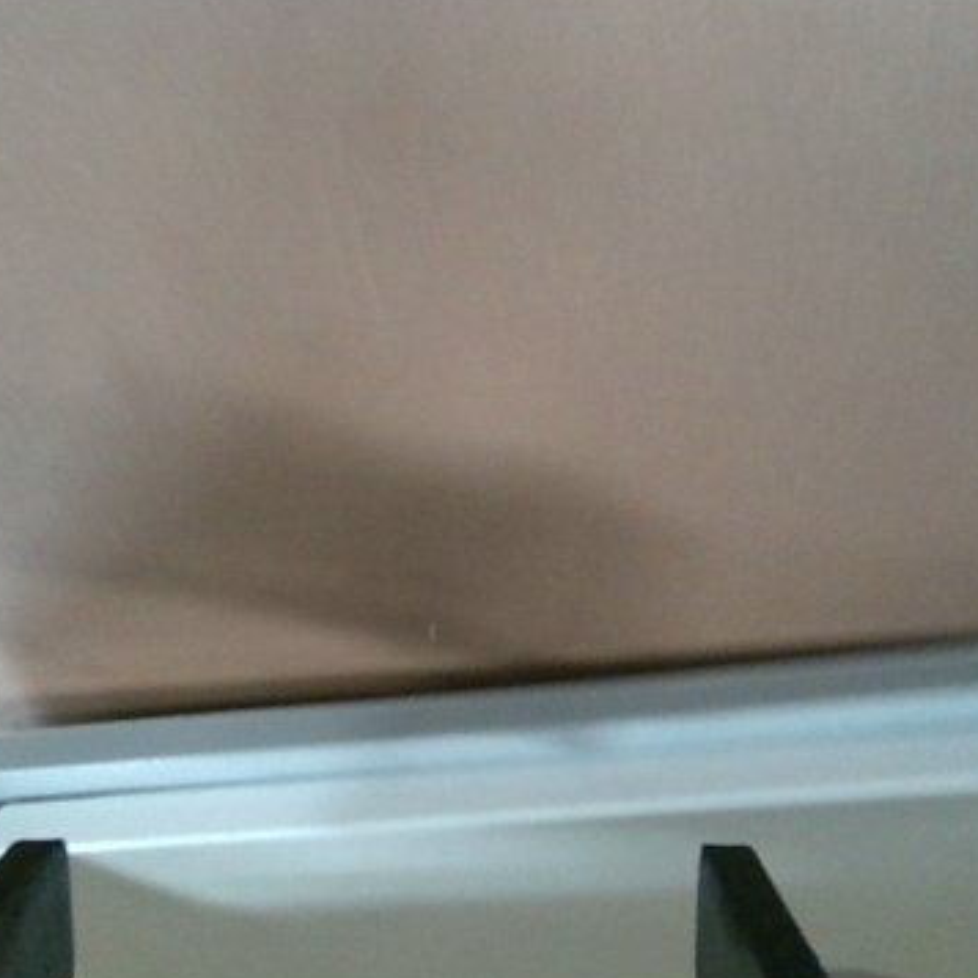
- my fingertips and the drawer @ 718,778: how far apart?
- Roughly 7 cm
